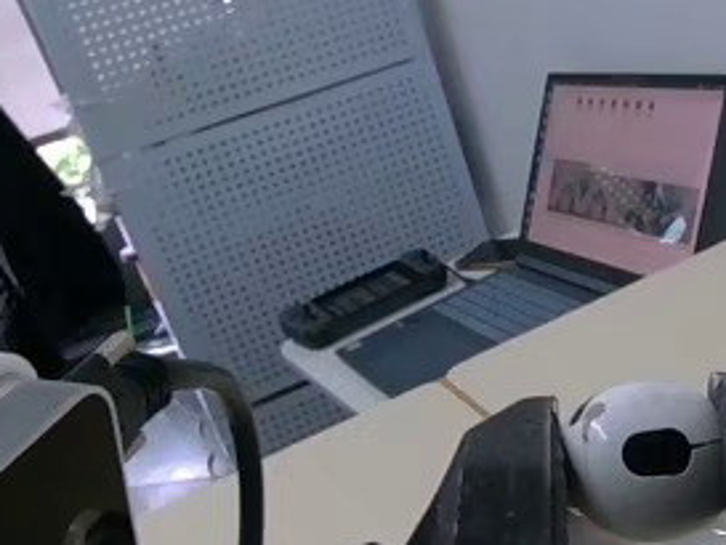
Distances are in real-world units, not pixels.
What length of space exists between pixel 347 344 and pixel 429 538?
3.360 ft

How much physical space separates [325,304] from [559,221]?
0.277 m

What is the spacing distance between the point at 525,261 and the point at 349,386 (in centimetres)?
25.4

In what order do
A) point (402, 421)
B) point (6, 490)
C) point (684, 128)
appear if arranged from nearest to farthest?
1. point (6, 490)
2. point (402, 421)
3. point (684, 128)

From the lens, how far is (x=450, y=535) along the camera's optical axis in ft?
0.243

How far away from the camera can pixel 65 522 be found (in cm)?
13.8

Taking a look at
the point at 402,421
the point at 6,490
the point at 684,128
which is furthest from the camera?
the point at 684,128

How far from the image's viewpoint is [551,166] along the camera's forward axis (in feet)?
3.657

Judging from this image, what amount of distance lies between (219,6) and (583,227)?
513mm

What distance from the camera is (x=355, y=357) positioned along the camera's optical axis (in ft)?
3.484

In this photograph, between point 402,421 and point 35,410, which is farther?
point 402,421

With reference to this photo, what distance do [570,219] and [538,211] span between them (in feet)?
0.199

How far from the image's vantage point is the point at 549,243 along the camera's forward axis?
113.0 centimetres

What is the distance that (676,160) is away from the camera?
941 millimetres

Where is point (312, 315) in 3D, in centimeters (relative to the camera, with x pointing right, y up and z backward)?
(-5.2, -4.8, -116.4)

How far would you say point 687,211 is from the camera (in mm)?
934

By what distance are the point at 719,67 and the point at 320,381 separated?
0.485 m

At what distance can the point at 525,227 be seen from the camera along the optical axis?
1.170 metres

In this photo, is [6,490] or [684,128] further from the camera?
[684,128]

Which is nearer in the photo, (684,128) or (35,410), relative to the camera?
(35,410)

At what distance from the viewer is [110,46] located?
4.092ft

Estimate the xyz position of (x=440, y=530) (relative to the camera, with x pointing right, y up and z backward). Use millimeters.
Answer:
(6, -19, -75)

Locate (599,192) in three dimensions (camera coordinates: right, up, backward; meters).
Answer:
(0.241, 0.081, -1.039)
